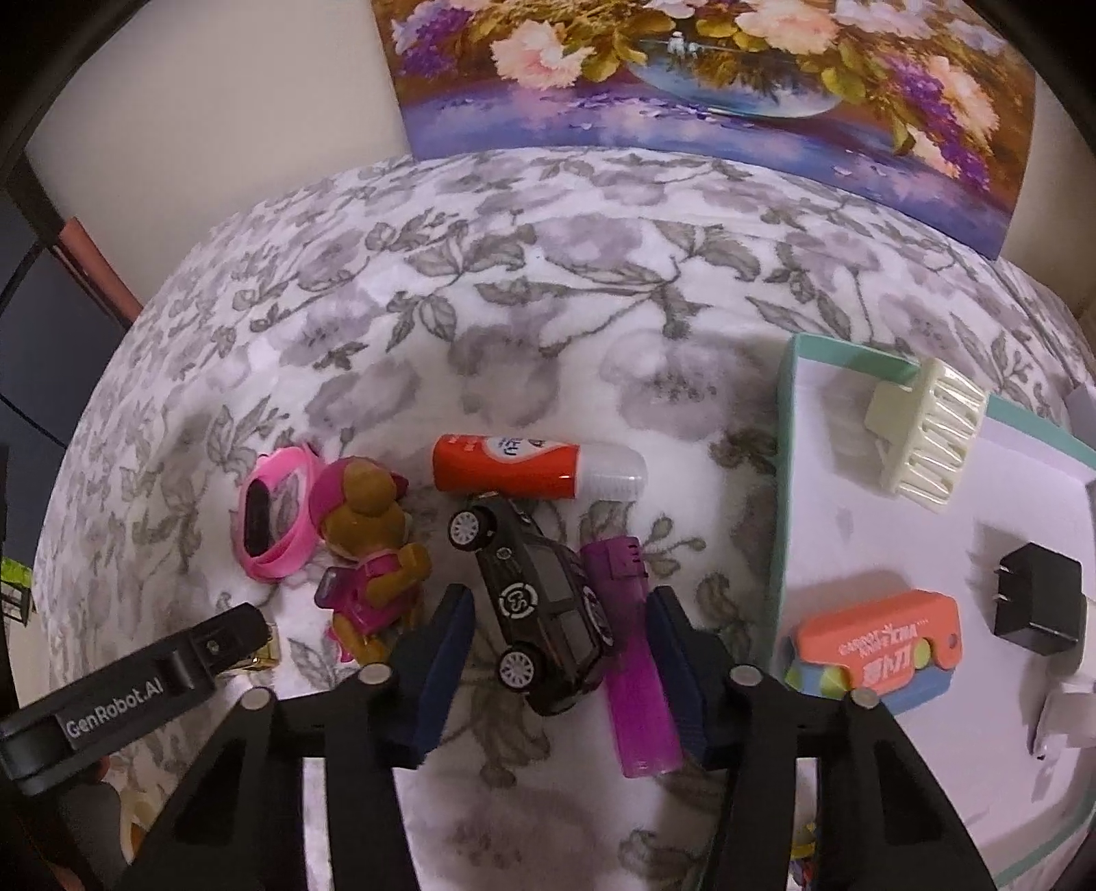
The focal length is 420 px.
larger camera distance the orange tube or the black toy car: orange tube
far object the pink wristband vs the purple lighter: pink wristband
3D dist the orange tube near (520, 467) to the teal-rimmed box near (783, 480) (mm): 88
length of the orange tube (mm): 76
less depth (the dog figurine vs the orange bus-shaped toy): orange bus-shaped toy
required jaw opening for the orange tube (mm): 20
